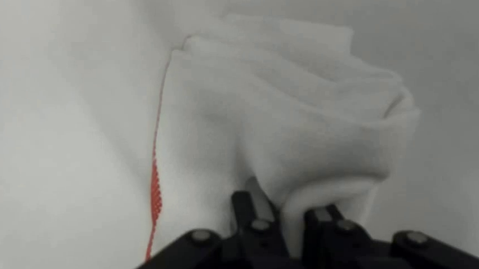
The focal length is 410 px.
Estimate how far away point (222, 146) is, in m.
0.17
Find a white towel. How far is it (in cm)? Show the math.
Location: (286, 114)
Edges: (156, 132), (402, 150)
Apparent size = sqrt((402 - 156)^2 + (150 - 132)^2) = 247 px
Actual size ≈ 9.8 cm
Depth = focal length * actual size / apparent size = 410 * 9.8 / 247 = 16.3 cm
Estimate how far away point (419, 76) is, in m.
0.16
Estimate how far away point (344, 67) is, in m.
0.16
